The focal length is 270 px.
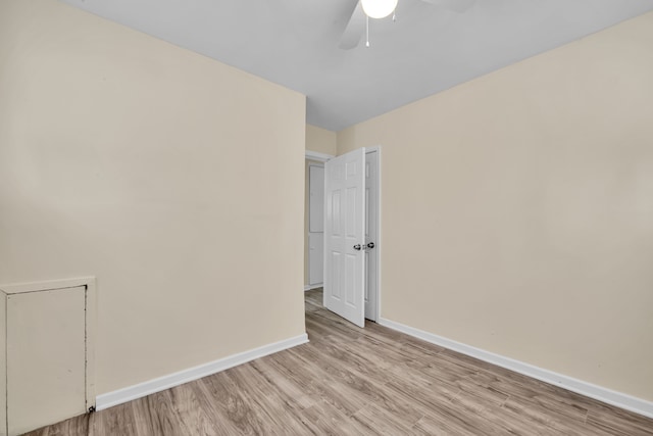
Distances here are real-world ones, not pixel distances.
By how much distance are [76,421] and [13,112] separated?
1868mm

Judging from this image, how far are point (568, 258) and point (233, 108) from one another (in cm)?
293

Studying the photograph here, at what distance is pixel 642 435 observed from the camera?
1559 mm

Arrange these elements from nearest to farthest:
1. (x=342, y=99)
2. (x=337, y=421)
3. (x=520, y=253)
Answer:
(x=337, y=421), (x=520, y=253), (x=342, y=99)

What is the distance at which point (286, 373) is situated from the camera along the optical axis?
7.27 ft

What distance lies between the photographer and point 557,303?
2057mm

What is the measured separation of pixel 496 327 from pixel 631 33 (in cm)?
231

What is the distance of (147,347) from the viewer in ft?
6.33

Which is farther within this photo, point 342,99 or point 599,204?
point 342,99

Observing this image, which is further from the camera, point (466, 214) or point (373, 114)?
point (373, 114)

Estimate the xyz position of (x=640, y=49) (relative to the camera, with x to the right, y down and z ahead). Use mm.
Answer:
(2047, -1098, 1762)

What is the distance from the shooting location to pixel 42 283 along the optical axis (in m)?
1.61

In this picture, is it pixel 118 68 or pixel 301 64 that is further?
pixel 301 64

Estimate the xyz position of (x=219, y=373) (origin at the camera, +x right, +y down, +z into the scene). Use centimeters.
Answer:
(-87, 127, 221)

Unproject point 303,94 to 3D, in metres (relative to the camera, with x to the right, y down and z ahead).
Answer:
(-0.24, -1.29, 2.82)

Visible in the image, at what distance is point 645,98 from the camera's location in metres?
1.75

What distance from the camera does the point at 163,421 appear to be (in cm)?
167

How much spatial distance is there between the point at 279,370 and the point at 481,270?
1.99 m

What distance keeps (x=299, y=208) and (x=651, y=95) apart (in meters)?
2.69

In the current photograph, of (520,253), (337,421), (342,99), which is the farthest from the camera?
(342,99)

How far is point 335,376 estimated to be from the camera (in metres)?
2.17

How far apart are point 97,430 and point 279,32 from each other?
9.11 ft

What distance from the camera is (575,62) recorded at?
6.54 feet
